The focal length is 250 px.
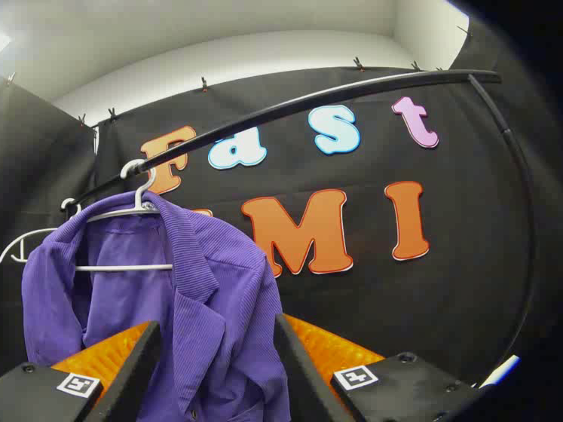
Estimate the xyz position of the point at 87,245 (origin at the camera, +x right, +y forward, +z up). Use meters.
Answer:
(-0.311, 0.296, -0.065)

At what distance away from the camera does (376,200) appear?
2.928 ft

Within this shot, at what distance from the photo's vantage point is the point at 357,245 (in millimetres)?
865

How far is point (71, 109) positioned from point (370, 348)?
3.188m

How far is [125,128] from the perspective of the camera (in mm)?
1046

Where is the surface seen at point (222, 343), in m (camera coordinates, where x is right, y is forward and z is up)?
(-0.072, 0.299, -0.222)

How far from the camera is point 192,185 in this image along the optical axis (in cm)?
93.9

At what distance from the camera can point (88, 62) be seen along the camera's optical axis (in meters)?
1.333

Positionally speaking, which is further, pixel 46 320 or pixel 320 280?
pixel 320 280

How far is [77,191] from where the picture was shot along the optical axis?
33.03 inches

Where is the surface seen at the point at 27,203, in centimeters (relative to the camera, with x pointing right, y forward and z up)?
(-97.6, 54.9, 4.5)

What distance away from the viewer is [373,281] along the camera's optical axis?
2.744 feet

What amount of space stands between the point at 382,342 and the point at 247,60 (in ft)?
7.309

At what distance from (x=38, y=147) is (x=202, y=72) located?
4.701 feet

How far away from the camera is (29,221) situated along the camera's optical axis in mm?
549

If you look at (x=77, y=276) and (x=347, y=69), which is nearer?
(x=77, y=276)

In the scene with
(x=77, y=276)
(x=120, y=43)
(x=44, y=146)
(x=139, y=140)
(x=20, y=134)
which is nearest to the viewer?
(x=77, y=276)

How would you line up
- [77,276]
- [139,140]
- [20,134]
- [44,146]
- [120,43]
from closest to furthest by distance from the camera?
[77,276] < [20,134] < [44,146] < [139,140] < [120,43]

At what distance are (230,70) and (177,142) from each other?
107.1 centimetres

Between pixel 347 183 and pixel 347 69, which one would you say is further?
pixel 347 69

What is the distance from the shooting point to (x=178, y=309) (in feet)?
0.967

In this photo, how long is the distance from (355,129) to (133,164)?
90.7 cm

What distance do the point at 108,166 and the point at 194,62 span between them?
1.373 meters
